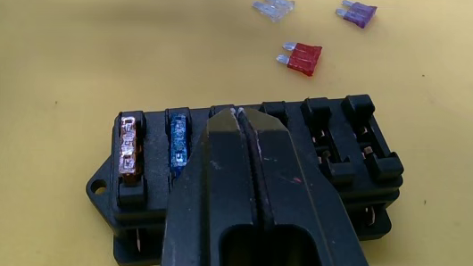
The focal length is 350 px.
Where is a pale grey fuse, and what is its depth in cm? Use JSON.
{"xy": [274, 9], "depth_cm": 18.5}
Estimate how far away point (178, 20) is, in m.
0.18
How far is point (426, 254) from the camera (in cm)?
11.2
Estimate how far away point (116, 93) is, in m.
0.15
